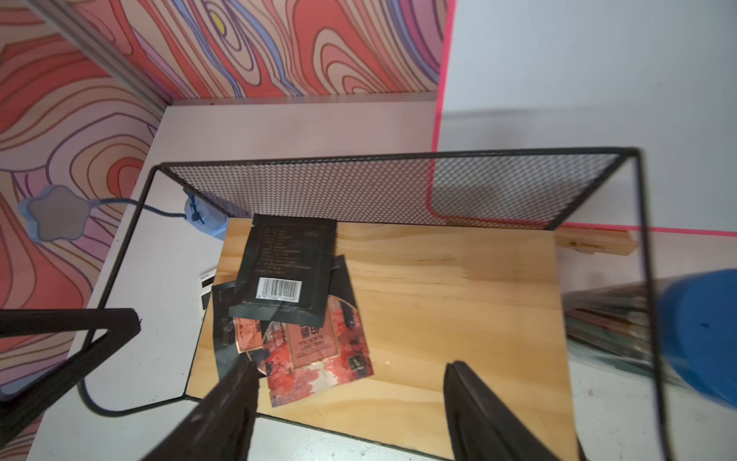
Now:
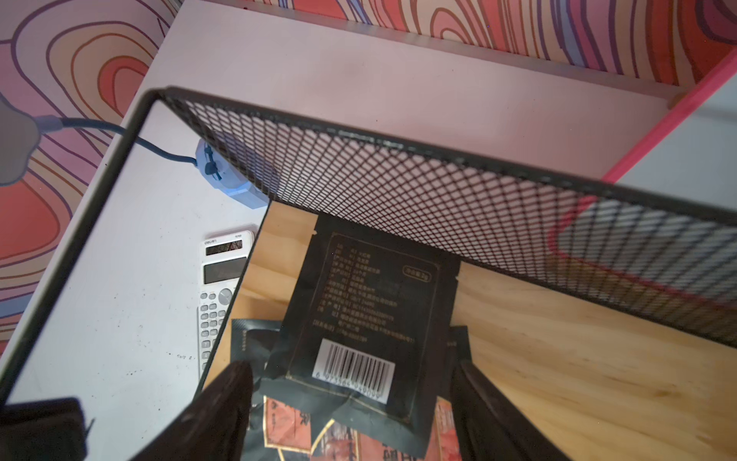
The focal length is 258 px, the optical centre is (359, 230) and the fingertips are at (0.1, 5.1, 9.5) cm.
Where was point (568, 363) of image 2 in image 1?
[397, 259]
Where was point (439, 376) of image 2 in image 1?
[327, 283]
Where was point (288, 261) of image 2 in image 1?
[240, 249]
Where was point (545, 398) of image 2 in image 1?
[389, 281]
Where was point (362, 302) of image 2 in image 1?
[281, 254]
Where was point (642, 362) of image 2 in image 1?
[433, 247]
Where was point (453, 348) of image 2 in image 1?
[337, 269]
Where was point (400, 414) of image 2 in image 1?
[306, 306]
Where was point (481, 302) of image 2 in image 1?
[350, 241]
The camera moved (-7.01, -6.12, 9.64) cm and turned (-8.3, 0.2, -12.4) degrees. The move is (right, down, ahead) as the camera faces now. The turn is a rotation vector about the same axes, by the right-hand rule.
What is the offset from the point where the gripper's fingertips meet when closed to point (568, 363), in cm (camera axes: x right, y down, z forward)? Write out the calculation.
In image 1: (397, 259)
Lens distortion: small
Corrected for the turn = (397, 259) rotated by (8.3, -0.2, 12.4) degrees = (393, 229)
Disparity in x = 393 - 568 = -175 px
Pixels from centre = 393 - 359 = 34 px
Depth = (focal length * move right - pixels from centre * move ahead) / disparity = (258 * (-7.01) - 34 * 9.64) / (-175) = (-1808.58 - 327.76) / (-175) = -2136.34 / (-175) = 12.2 cm
Right of the camera: about 9.9 cm
Down from the camera: about 5.9 cm
From the fingertips = (right, down, depth) - fingertips = (9.9, 5.9, 12.2) - (0.1, 5.1, 9.5) = (9.8, 0.8, 2.7) cm
Between the fingers? no
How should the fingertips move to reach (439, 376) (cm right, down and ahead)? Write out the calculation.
In image 1: (327, 283)
Lens distortion: small
Corrected for the turn = (327, 283) rotated by (8.3, -0.2, 12.4) degrees = (320, 237)
Disparity in y = 237 - 376 = -139 px
Pixels from centre = 237 - 230 = 7 px
Depth = (focal length * move down - pixels from centre * move ahead) / disparity = (258 * (-6.12) - 7 * 9.64) / (-139) = (-1578.96 - 67.48) / (-139) = -1646.44 / (-139) = 11.8 cm
Right of the camera: about 3.7 cm
Down from the camera: about 6.2 cm
From the fingertips = (right, down, depth) - fingertips = (3.7, 6.2, 11.8) - (0.1, 5.1, 9.5) = (3.6, 1.1, 2.3) cm
Between the fingers? no
